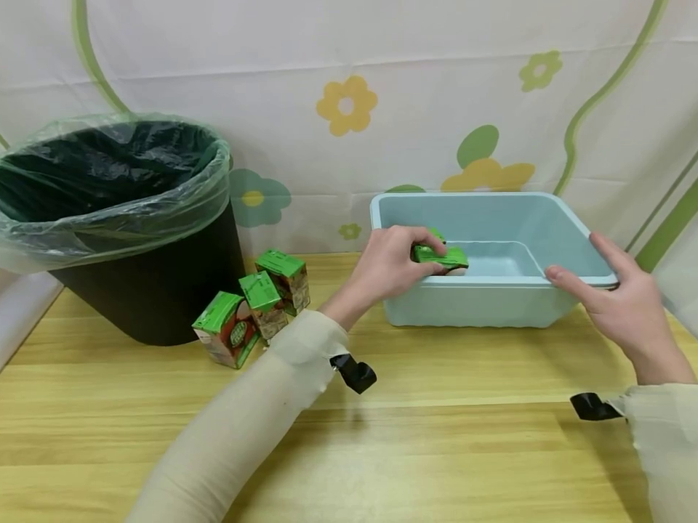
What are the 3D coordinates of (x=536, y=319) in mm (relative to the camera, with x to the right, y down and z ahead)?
(271, 93, 507)

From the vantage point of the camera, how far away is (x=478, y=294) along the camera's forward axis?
45.1 cm

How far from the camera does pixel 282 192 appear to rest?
56.3 centimetres

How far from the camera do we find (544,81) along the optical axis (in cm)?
43.8

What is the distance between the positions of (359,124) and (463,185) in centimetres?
20.6

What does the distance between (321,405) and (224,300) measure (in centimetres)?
19.4

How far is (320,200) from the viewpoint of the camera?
1.873 ft

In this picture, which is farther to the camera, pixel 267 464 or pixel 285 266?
pixel 285 266

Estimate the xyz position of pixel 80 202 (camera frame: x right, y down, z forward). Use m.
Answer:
(-0.393, -0.097, 0.472)

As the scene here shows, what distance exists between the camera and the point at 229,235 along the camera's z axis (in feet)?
1.49

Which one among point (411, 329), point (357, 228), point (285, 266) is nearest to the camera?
point (285, 266)

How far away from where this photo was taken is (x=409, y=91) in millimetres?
436

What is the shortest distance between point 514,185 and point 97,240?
1.900ft

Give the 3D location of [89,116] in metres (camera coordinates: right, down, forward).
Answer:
(-0.340, -0.211, 0.423)

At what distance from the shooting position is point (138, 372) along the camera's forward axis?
460mm

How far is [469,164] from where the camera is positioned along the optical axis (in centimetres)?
52.8

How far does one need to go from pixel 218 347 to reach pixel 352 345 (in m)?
0.19

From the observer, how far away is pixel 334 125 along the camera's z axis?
467 mm

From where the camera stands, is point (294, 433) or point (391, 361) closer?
point (294, 433)

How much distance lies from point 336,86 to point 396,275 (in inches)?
11.01

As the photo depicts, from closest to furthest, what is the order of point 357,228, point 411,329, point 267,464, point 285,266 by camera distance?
point 267,464
point 285,266
point 411,329
point 357,228

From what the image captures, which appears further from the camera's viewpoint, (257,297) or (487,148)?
(487,148)

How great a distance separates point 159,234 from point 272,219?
27.9cm
